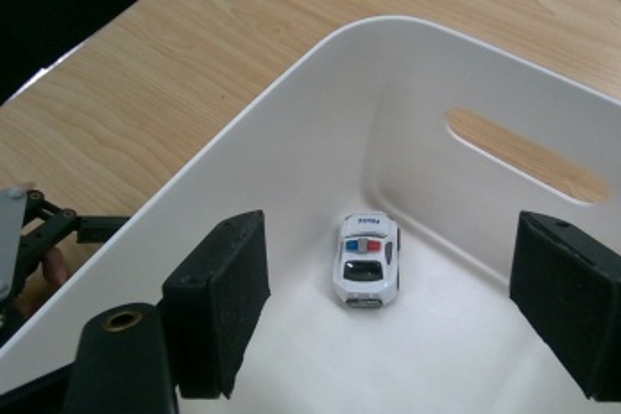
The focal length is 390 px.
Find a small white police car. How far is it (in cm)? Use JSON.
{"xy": [365, 269], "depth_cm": 23.6}
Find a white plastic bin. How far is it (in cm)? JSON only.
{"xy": [340, 146], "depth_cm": 21.9}
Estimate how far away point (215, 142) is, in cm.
14.6
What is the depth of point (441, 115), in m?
0.20
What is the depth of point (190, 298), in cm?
6.7
